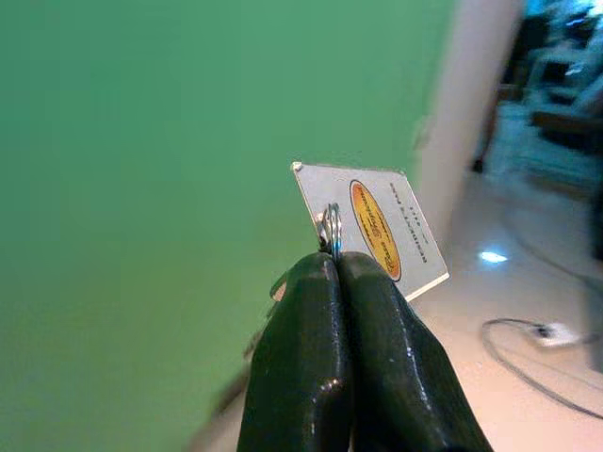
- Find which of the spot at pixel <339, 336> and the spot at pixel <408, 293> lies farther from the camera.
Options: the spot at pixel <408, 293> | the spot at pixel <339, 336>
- the spot at pixel <408, 293>
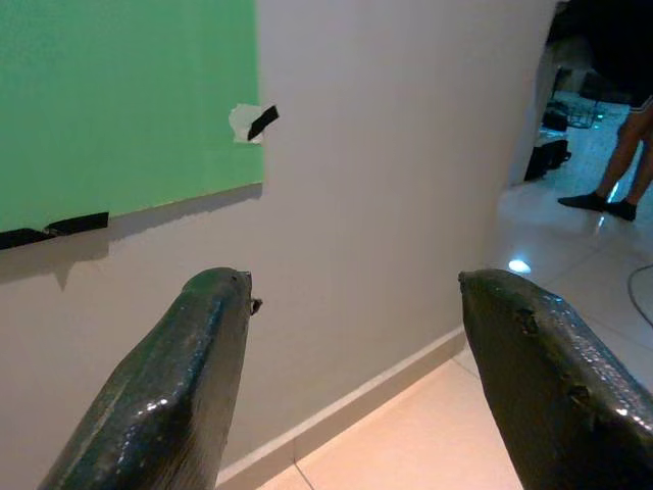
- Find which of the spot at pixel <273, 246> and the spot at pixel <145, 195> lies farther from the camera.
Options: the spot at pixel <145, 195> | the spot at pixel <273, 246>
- the spot at pixel <273, 246>
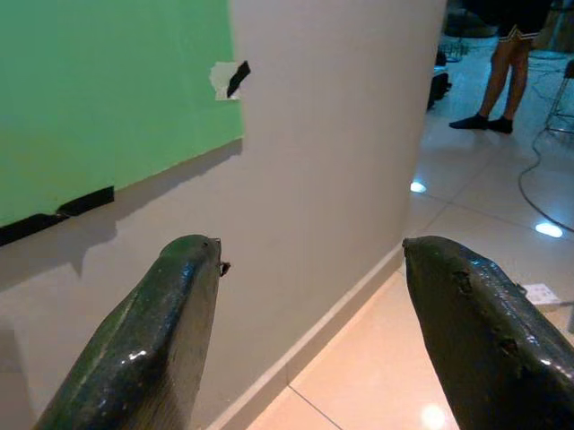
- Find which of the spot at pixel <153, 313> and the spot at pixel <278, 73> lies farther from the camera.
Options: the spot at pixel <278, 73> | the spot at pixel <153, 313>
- the spot at pixel <278, 73>
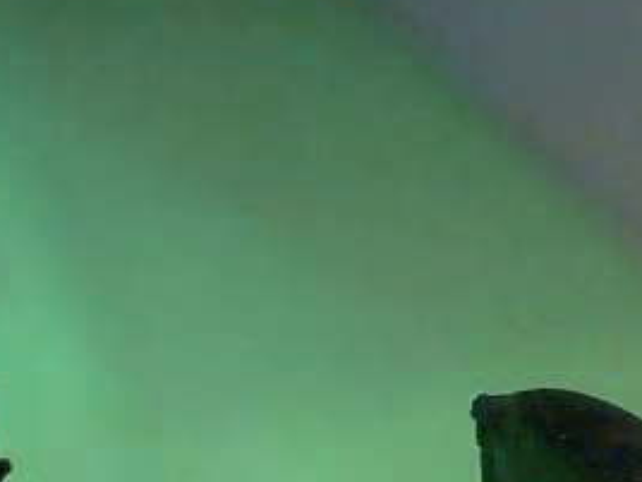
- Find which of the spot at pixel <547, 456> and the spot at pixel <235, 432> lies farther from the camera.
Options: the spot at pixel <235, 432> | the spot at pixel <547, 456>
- the spot at pixel <235, 432>
